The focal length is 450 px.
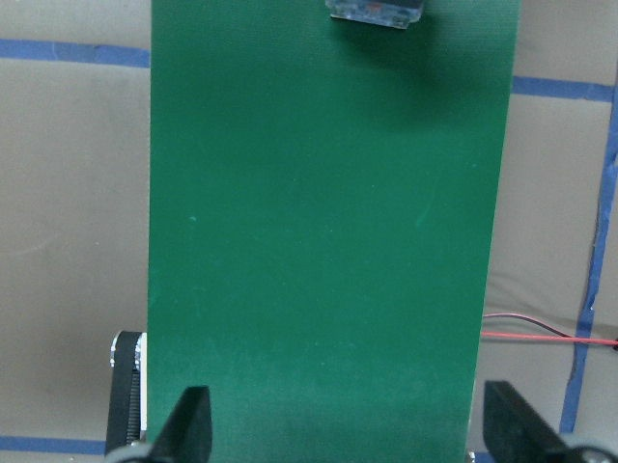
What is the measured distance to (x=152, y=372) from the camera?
202mm

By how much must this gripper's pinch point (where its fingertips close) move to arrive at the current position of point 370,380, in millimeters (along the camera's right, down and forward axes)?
(16, 11, 47)

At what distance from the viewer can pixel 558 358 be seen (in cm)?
28.6

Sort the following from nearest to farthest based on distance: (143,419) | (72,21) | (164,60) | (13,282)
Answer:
(164,60) < (143,419) < (72,21) < (13,282)

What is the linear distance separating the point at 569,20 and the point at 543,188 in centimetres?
9.6

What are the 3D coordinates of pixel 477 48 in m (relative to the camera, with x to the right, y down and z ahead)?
(0.069, -0.076, 0.186)

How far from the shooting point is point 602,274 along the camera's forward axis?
0.914 ft

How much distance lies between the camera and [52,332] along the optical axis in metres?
0.271

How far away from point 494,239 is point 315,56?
16.0 cm

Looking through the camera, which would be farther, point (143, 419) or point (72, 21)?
point (72, 21)

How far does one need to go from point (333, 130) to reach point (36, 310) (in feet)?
0.693

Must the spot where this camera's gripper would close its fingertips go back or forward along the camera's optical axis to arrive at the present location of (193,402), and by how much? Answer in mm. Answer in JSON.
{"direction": "back", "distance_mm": 28}

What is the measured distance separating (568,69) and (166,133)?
0.227 meters

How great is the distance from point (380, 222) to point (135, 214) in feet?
0.487

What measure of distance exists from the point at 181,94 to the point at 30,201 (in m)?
0.137

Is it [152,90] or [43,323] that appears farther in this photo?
[43,323]

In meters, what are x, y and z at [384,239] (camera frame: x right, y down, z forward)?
(0.032, 0.004, 0.197)

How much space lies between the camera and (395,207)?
0.195 metres

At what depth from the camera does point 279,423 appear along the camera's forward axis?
0.209 meters

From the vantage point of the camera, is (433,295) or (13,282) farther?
(13,282)

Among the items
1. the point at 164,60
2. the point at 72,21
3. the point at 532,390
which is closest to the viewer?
the point at 164,60

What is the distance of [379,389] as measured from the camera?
208 mm

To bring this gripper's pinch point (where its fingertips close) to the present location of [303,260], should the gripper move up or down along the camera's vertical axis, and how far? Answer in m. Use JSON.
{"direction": "up", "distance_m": 0.045}

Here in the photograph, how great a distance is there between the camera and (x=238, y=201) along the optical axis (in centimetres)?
19.2

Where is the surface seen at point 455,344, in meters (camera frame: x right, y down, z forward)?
(0.066, 0.052, 0.205)

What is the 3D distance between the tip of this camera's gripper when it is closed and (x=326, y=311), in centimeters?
4.7

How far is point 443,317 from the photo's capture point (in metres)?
0.203
